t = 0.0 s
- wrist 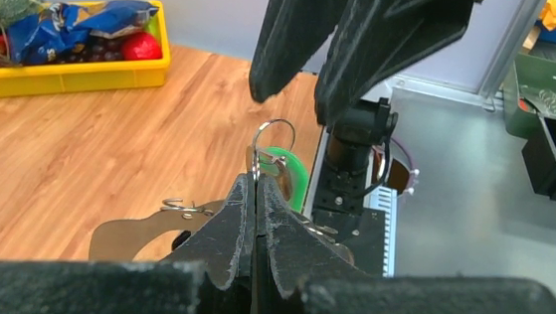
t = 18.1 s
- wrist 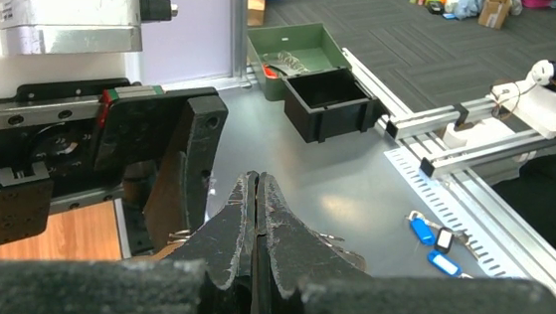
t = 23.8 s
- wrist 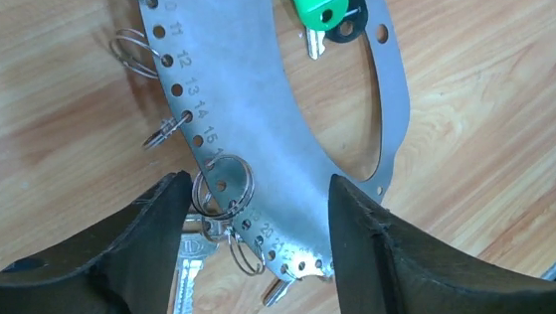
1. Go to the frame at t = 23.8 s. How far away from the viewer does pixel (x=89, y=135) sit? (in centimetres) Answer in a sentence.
The depth is 15.1cm.
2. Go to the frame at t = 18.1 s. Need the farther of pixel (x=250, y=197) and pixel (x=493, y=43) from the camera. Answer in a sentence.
Pixel (x=493, y=43) is deeper.
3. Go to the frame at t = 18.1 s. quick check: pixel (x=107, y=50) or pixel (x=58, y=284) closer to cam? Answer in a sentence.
I'd say pixel (x=58, y=284).
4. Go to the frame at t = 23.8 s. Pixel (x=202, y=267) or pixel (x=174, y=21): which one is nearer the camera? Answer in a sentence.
That would be pixel (x=174, y=21).
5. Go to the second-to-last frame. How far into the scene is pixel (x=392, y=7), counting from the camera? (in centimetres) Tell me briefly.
325.3cm from the camera.
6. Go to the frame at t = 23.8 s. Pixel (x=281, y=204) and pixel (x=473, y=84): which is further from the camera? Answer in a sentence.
Pixel (x=473, y=84), it's more distant.
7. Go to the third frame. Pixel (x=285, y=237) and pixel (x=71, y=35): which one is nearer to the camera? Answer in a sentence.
It looks like pixel (x=71, y=35) is nearer.
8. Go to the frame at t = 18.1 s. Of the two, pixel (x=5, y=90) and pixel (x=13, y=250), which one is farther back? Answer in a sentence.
Pixel (x=13, y=250) is further away.
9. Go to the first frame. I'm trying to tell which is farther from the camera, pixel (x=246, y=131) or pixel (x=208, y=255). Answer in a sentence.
Pixel (x=246, y=131) is deeper.
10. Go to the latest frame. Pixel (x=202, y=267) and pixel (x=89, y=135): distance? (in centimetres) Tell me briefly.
Somewhere around 7.6cm.
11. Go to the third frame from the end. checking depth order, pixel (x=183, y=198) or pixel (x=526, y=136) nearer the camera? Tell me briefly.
Closer: pixel (x=183, y=198)
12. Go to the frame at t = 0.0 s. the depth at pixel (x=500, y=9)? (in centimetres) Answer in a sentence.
Its depth is about 76.4cm.
